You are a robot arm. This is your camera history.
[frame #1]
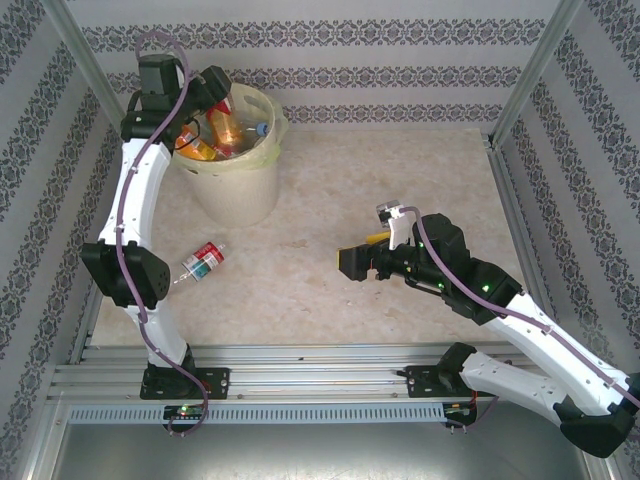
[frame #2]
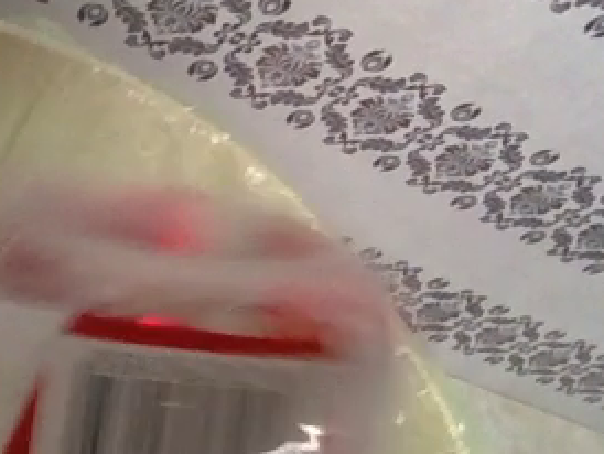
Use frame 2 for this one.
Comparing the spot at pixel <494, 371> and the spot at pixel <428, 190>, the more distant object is the spot at pixel <494, 371>.
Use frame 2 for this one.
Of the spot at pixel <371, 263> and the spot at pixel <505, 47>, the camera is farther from the spot at pixel <371, 263>.
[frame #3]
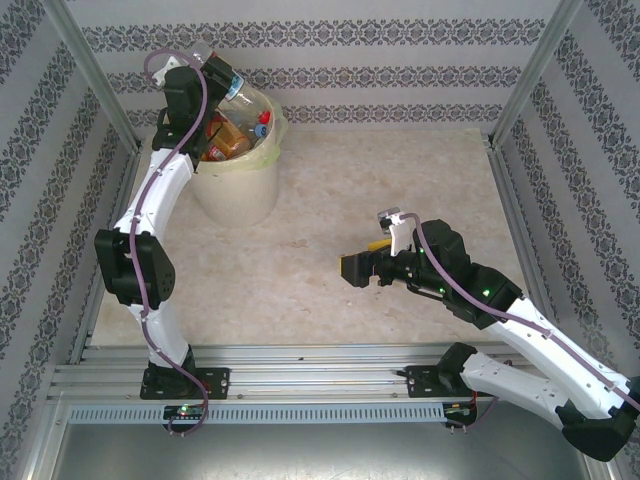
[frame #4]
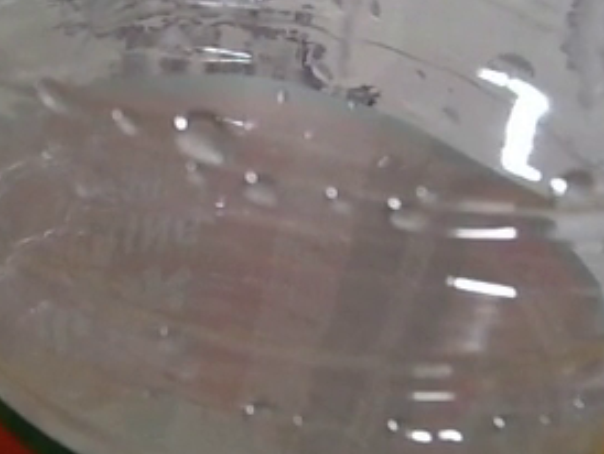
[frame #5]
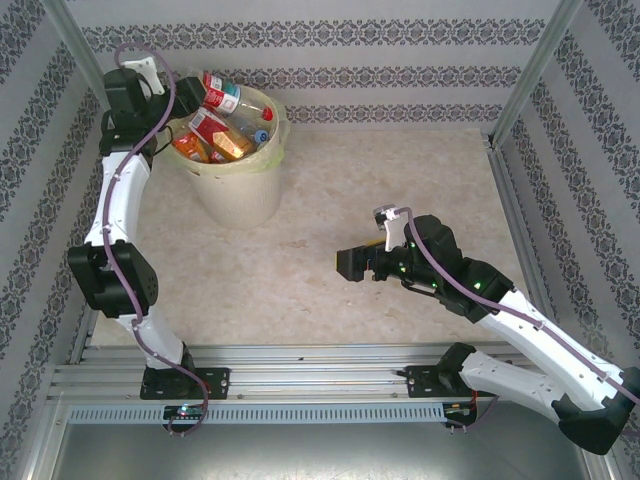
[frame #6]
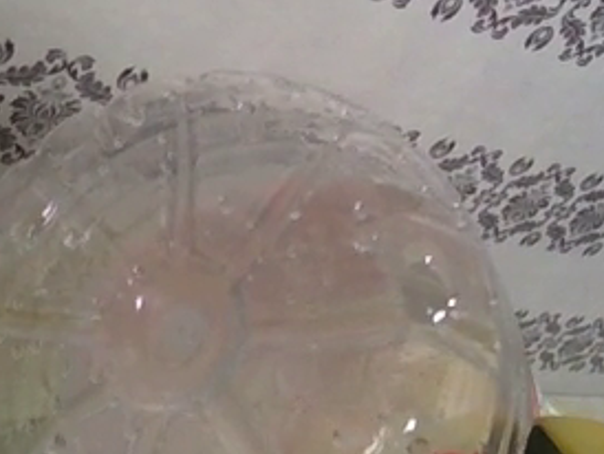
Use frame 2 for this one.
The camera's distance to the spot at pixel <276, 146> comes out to forty-six centimetres.
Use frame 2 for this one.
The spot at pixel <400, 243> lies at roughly fifty-four centimetres from the camera.
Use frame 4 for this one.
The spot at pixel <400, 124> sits thirty centimetres from the camera.
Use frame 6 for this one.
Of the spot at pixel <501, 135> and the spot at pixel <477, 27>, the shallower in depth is the spot at pixel <477, 27>.
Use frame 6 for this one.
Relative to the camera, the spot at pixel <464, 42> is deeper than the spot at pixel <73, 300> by thirty centimetres.
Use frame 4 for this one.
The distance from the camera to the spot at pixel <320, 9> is twenty-eight centimetres.
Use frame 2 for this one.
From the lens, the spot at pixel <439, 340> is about sixty-six centimetres away.
